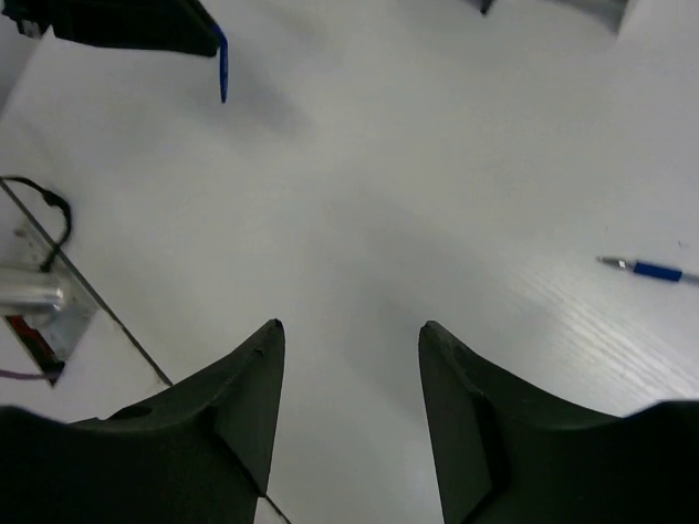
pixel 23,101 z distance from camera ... 25 in
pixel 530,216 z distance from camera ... 14 in
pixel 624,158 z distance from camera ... 13 in
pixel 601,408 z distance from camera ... 12 in
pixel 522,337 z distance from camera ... 13 in
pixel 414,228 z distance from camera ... 15 in
